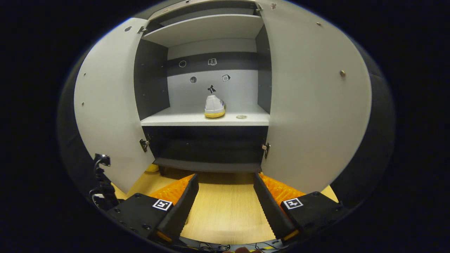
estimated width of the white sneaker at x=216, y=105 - 5.9 centimeters
